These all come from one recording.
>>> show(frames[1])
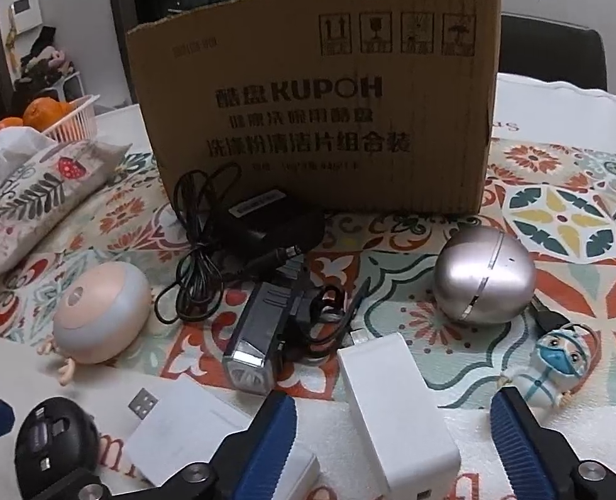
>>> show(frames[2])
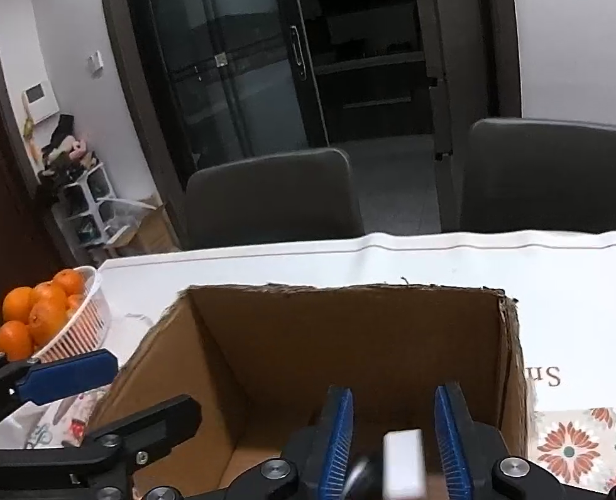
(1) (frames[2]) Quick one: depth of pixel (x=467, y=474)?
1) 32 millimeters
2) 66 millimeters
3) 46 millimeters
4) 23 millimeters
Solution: 2
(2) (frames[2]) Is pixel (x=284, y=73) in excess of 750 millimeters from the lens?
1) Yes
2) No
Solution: 1
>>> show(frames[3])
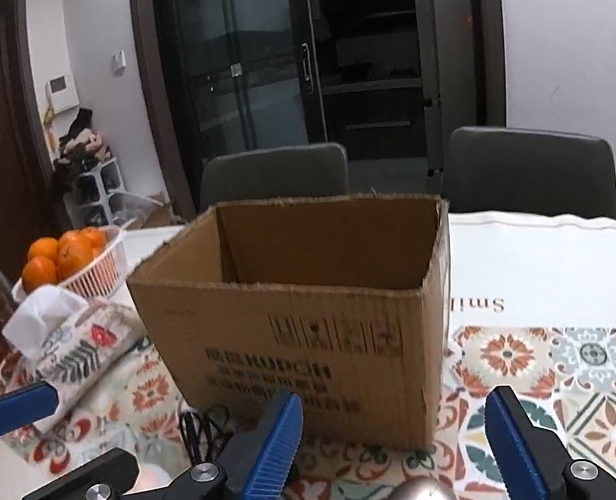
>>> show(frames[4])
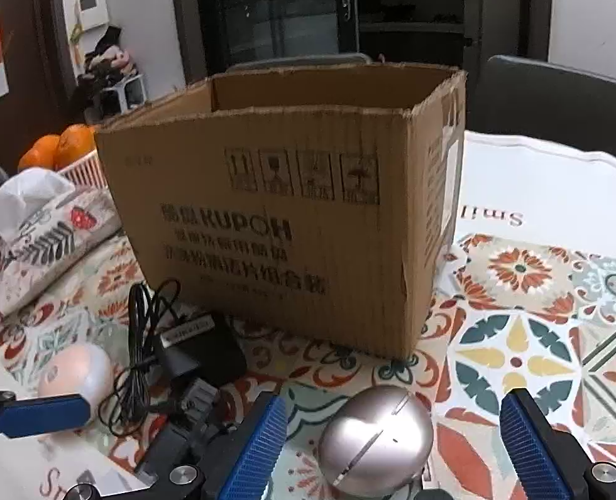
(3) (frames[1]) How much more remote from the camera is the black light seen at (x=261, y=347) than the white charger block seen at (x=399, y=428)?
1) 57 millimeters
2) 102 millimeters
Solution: 1
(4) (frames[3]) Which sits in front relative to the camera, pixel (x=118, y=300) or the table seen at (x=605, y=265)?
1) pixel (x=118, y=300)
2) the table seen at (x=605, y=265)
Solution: 2
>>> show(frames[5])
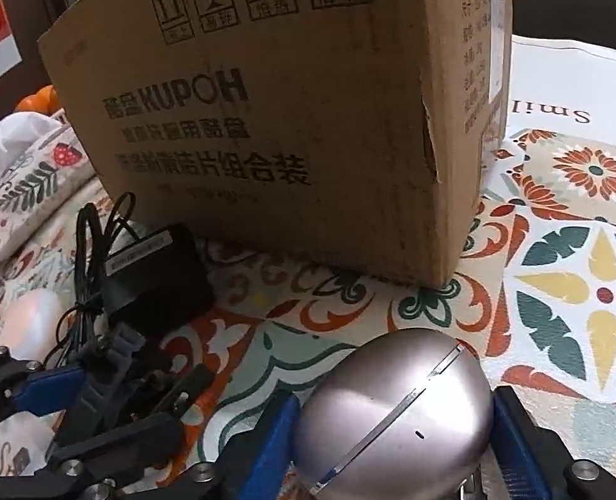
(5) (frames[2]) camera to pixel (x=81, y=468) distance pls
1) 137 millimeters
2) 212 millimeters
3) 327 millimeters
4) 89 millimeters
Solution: 4
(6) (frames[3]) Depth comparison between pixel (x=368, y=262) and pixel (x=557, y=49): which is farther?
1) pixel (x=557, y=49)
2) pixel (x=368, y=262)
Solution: 1
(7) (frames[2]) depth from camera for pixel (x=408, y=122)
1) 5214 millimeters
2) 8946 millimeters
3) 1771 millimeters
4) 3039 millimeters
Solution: 4
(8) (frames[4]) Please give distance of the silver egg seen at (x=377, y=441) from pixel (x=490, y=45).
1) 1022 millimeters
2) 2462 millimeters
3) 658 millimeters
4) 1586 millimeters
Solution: 4
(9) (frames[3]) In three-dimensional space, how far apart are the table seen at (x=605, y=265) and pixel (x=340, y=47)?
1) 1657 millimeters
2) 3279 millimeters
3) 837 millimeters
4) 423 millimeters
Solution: 2
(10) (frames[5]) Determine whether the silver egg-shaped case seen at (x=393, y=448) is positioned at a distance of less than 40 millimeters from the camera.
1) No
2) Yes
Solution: 1
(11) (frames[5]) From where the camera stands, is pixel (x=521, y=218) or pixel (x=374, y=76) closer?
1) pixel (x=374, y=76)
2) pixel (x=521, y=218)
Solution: 1
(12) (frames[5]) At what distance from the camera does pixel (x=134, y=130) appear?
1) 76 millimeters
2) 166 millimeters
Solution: 2
